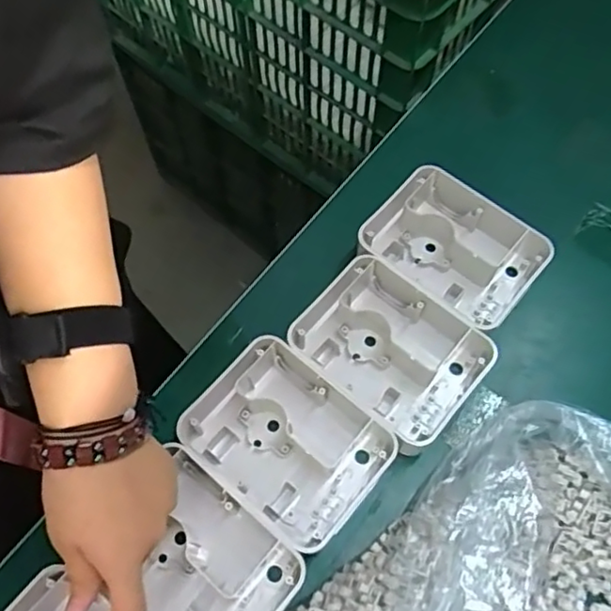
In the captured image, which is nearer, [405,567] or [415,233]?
[405,567]

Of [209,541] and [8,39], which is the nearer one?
[8,39]

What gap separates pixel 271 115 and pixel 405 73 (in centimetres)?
29.8

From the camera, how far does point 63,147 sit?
0.306 meters

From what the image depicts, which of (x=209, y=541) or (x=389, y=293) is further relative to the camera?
(x=389, y=293)

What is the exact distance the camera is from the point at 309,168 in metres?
0.929

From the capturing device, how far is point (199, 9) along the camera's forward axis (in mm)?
833

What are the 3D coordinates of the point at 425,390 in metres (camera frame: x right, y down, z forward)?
(0.088, 0.063, 0.453)

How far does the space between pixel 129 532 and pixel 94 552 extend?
0.020 metres

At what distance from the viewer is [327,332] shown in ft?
1.562

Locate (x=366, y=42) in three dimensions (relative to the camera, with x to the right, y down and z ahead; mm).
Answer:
(63, -275, 642)

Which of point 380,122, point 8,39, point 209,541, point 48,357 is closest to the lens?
point 8,39

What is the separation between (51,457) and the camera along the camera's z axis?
0.313 meters

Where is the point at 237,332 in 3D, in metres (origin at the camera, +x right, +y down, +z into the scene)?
(-0.055, 0.022, 0.497)

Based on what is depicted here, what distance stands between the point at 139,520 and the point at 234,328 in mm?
189

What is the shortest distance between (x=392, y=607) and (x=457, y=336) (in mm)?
193

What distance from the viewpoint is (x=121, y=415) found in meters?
0.325

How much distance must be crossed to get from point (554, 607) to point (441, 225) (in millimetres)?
276

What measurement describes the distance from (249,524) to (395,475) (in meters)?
0.108

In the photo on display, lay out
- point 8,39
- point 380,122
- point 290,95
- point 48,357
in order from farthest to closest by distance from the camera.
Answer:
1. point 290,95
2. point 380,122
3. point 48,357
4. point 8,39

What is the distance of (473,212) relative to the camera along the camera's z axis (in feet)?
1.634

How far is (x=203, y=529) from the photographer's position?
42.1 cm

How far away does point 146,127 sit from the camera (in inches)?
52.16
